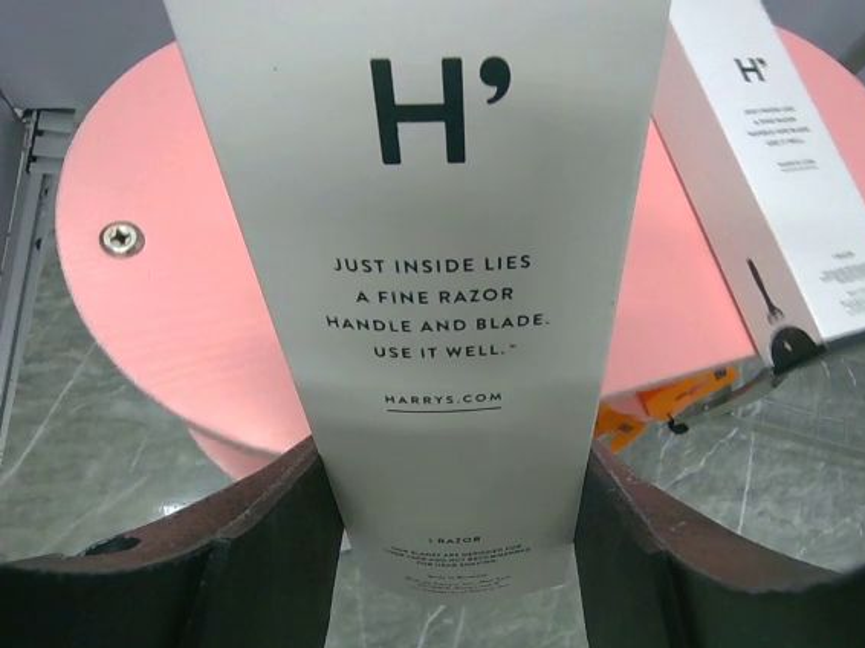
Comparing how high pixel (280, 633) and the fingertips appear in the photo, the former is lower.
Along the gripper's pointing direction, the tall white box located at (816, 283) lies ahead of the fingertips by 8.7 centimetres.
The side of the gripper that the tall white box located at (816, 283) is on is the right.
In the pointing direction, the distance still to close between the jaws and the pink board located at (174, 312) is 5.1 centimetres.
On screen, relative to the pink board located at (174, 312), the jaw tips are lower.
